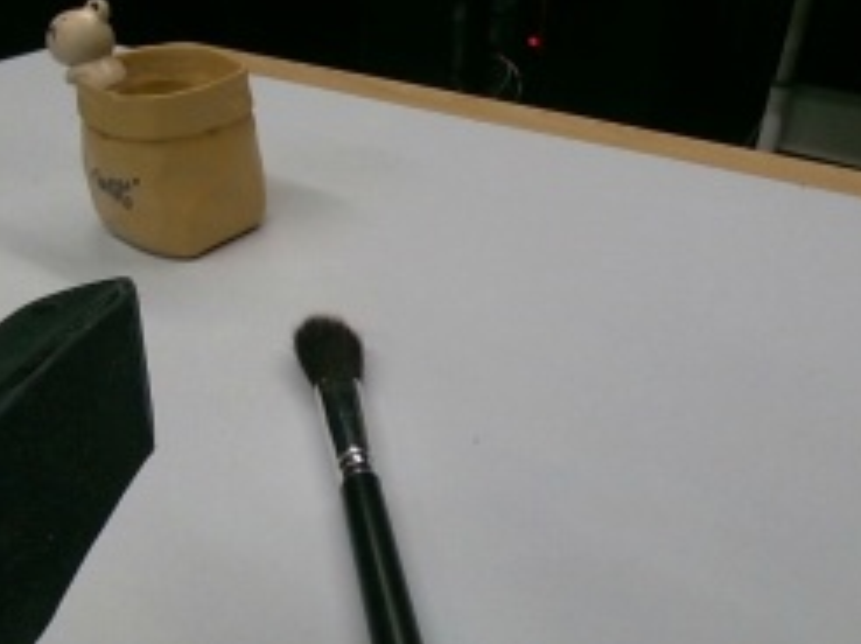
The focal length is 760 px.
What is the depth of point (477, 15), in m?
1.911
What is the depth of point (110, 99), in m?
0.307
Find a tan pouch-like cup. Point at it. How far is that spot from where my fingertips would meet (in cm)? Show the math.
Where the fingertips would meet: at (506, 320), depth ≈ 11.2 cm
Tan pouch-like cup: at (173, 159), depth ≈ 31.8 cm
Forward = object depth − fingertip depth = 31.8 − 11.2 = 20.6 cm
Right of the fingertips ≈ -12.3 cm
Down from the fingertips ≈ -5.6 cm
Total distance = √(forward² + right² + down²) = √(20.6² + (-12.3)² + (-5.6)²) = 24.6 cm
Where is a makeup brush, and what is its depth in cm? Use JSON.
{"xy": [327, 344], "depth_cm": 26.1}
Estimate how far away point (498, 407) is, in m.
0.256
